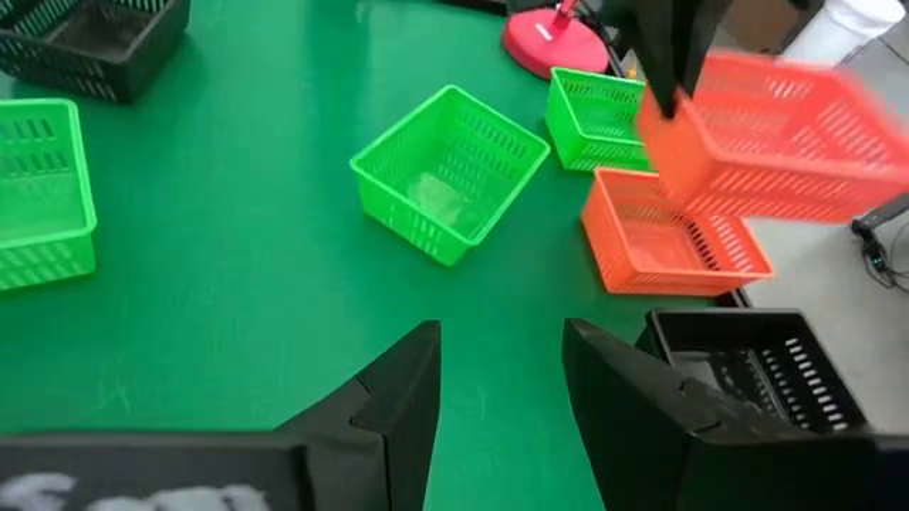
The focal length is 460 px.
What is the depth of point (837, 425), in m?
0.335
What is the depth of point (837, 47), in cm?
269.8
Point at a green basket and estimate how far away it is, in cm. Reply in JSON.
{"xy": [446, 169], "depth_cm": 43.4}
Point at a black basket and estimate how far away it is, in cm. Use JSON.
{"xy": [74, 56], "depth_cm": 32.0}
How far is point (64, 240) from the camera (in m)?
0.244
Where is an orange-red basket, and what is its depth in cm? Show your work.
Position in the image: (668, 253)
Opposite edges: (585, 230), (751, 235)
Apparent size = √((751 - 585)² + (235 - 230)²) = 166 px
Real size ≈ 15.3 cm
Depth = focal length · real size / apparent size = 460 · 15.3 / 166 = 42.4 cm
